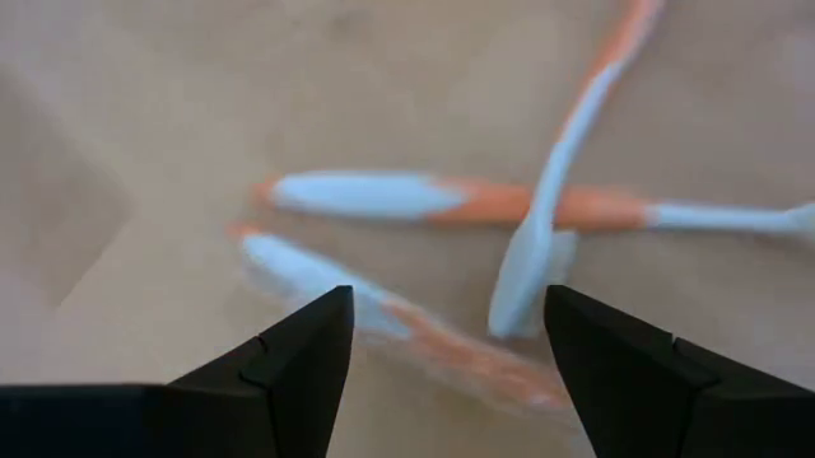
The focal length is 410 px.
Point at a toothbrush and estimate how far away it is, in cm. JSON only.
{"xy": [293, 272], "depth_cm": 12.5}
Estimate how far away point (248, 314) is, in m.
0.13
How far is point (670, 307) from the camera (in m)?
0.10
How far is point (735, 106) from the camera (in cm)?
10.5
